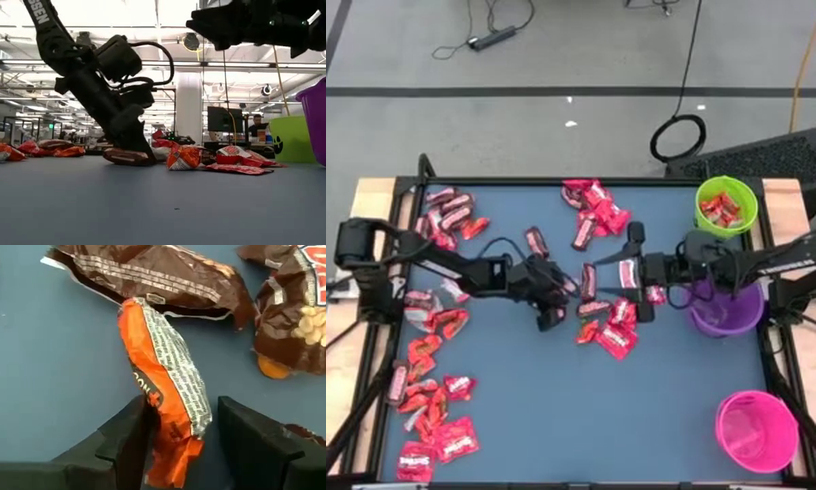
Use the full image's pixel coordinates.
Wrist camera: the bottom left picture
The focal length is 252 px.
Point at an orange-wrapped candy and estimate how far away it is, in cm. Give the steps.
Location: (167, 382)
Opposite edges: (153, 309), (185, 480)
Span in pixels = √((185 - 153)² + (480 - 309)²) = 174 px
Physical span ≈ 6.3 cm
Distance from the camera = focal length × physical span / span in pixels = 252 × 6.3 / 174 = 9.1 cm
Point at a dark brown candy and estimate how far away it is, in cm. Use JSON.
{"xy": [148, 273], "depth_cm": 10.4}
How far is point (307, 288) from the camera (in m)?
0.095
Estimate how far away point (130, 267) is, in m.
0.105
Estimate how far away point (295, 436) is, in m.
0.070
